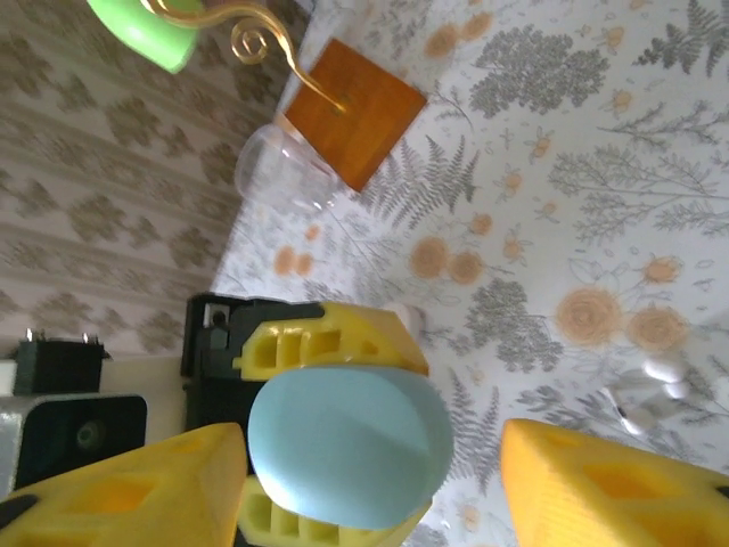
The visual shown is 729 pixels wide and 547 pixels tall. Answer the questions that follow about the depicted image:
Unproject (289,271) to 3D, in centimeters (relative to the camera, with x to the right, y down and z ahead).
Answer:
(-9.5, -0.2, 54.4)

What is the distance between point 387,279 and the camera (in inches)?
17.15

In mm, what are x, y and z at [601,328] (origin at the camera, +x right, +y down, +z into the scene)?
(158, 38, 298)

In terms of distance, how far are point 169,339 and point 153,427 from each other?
60.1 centimetres

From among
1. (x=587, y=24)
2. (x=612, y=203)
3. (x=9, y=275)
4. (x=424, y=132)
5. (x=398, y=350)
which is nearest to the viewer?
(x=398, y=350)

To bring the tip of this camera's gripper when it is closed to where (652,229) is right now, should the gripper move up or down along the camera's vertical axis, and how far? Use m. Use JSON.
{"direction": "up", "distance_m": 0.064}

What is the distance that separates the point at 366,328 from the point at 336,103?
444 mm

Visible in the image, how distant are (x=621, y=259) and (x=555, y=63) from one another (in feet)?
0.599

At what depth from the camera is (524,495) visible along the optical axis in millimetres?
82

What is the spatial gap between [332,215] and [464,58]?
8.48 inches

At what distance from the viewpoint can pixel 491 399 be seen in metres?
0.337

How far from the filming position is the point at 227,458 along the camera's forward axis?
0.084 m

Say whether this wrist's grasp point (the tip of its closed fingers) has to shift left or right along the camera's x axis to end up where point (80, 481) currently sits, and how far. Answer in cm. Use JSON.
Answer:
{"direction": "left", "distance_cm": 4.5}

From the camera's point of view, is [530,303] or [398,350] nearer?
[398,350]

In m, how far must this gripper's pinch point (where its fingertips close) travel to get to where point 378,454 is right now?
0.018

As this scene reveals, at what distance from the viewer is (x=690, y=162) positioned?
287mm

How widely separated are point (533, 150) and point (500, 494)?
26.6cm

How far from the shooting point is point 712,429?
248 millimetres

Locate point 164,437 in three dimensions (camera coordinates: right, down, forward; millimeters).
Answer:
(-76, 61, 165)

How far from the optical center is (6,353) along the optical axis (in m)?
0.131

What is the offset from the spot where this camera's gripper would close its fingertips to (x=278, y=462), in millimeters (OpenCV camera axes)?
(-24, 13, 20)

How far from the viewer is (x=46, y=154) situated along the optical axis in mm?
551

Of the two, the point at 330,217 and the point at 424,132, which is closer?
the point at 424,132

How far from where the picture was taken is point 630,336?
0.938 ft

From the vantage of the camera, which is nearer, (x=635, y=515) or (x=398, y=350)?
(x=635, y=515)

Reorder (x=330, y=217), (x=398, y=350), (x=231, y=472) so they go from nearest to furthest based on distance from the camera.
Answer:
(x=231, y=472)
(x=398, y=350)
(x=330, y=217)

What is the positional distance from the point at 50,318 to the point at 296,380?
0.624 meters
